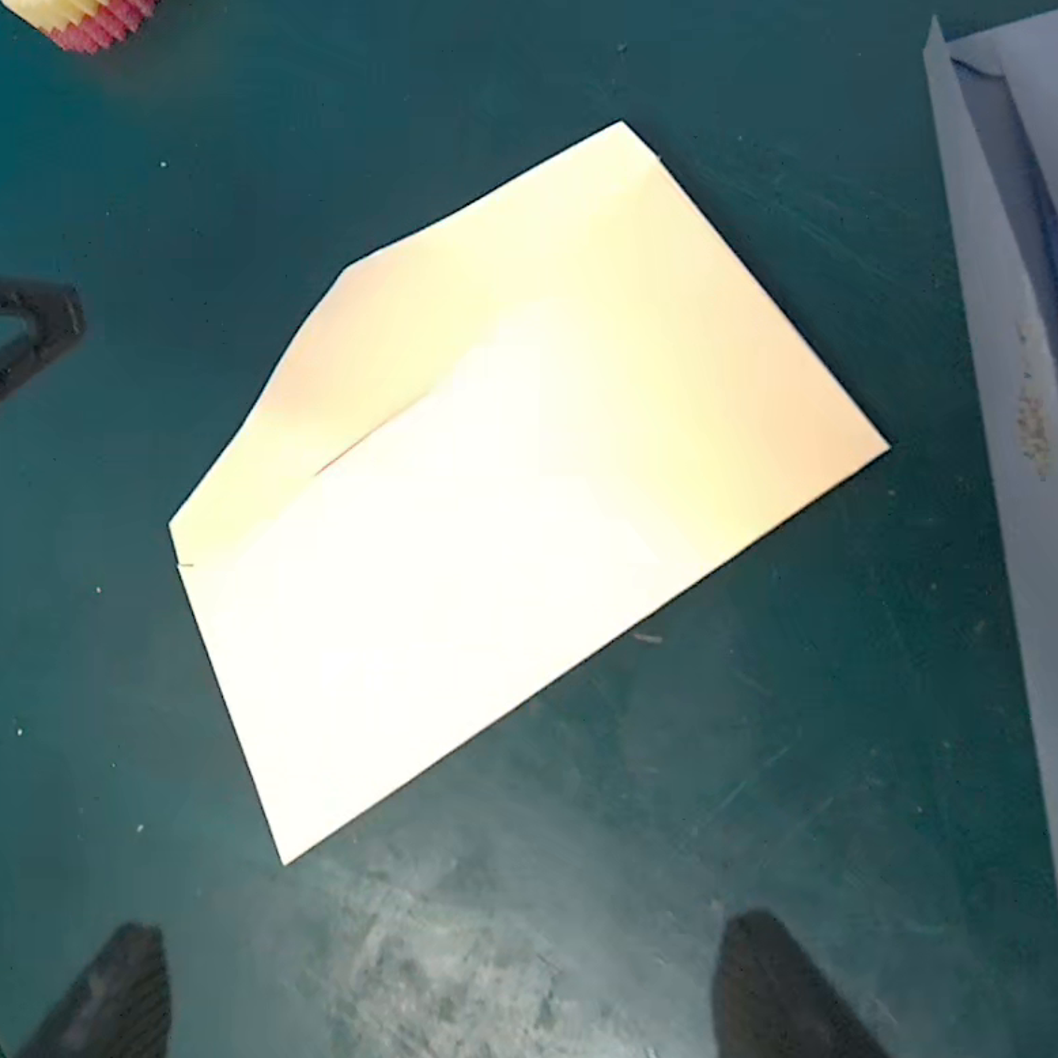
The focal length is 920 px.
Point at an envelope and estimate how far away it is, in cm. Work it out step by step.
Pixel: (518, 483)
Edge pixels: (204, 645), (747, 270)
Apparent size = sqrt((747 - 204)^2 + (645 - 270)^2) = 660 px
Actual size ≈ 22.2 cm
Distance = focal length * actual size / apparent size = 920 * 22.2 / 660 = 30.9 cm
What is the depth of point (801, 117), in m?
0.277
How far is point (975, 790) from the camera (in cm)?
21.5
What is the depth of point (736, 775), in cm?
24.1
